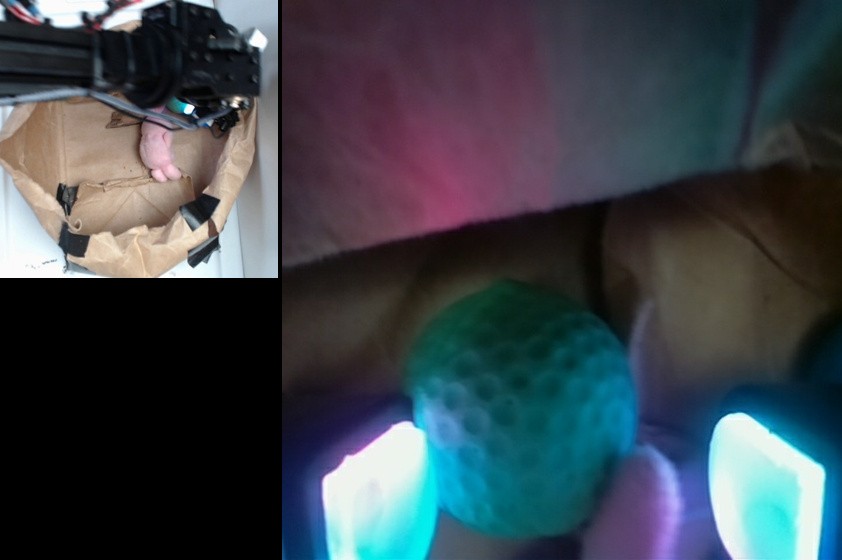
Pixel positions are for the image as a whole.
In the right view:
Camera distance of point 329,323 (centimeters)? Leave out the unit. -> 7.4
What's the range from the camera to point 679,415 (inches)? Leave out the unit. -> 3.3
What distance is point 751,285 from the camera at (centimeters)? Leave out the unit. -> 9.1
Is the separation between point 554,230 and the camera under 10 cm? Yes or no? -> Yes
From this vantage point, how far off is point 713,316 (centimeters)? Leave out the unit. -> 8.9
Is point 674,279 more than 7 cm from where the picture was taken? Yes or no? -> Yes
